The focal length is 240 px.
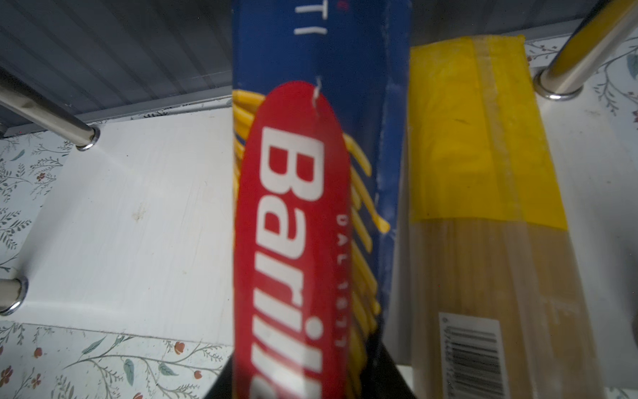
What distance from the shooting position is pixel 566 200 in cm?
15.7

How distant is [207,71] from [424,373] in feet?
1.387

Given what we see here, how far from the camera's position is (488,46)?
0.180 m

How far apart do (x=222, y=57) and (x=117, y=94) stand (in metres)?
0.215

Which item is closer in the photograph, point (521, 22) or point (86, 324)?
point (86, 324)

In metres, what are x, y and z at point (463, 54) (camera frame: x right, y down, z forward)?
(0.108, -0.102, 0.181)

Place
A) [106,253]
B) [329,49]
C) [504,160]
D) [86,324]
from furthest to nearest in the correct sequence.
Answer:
[106,253] → [86,324] → [504,160] → [329,49]

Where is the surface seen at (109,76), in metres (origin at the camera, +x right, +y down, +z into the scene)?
(-0.336, -0.185, 0.367)

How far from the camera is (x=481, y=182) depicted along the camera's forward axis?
141 millimetres

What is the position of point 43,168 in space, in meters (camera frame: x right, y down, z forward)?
(-0.444, -0.047, 0.369)

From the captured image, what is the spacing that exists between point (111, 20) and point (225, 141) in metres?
0.249

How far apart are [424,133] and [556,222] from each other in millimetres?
83

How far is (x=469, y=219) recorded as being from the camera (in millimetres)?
135

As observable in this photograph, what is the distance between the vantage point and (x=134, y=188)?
229mm

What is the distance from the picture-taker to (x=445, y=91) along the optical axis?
17.1 cm

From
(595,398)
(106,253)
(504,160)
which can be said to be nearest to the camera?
(595,398)

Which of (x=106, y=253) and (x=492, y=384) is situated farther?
(x=106, y=253)

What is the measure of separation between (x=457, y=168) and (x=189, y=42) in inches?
14.39

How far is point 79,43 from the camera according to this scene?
318mm

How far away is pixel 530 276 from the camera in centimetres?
12.0

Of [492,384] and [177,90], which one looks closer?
[492,384]

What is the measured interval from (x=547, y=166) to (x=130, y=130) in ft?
1.206

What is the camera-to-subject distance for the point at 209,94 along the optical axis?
0.385 metres
